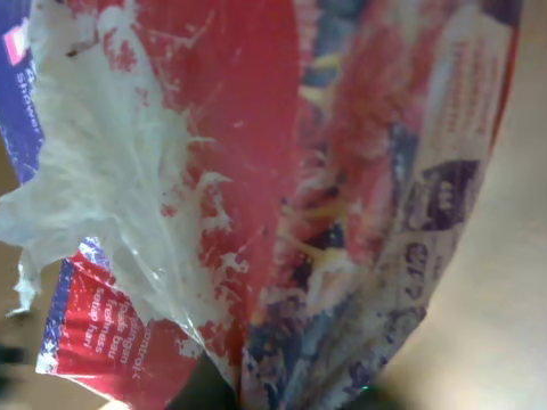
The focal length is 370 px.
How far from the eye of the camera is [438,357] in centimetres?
39.0

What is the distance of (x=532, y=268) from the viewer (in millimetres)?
207

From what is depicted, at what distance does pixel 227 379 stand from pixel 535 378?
28.5cm

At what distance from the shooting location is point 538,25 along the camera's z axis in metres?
0.138

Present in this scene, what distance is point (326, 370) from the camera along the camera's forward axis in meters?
0.069

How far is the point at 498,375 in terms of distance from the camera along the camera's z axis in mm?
304

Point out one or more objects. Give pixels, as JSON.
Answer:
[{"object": "packet", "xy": [271, 195]}]

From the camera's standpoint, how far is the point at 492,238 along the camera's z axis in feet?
0.724

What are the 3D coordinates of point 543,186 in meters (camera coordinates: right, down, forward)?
(0.123, -0.009, 0.173)

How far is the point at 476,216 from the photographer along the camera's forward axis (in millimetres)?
223

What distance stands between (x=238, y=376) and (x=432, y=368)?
427 mm

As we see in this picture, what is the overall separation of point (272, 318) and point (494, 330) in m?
0.269

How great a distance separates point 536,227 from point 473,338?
0.156 m

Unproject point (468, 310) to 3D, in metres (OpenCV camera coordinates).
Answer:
(0.149, 0.081, 0.289)

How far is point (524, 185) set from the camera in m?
0.181
